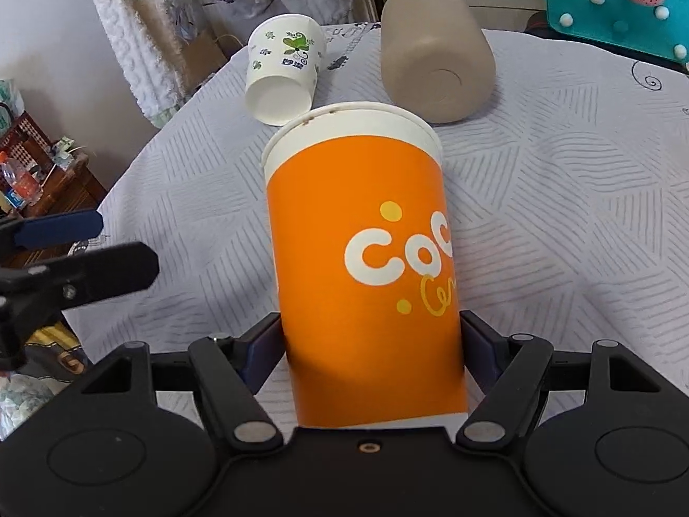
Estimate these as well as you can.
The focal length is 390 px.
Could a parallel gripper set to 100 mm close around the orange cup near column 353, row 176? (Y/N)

Y

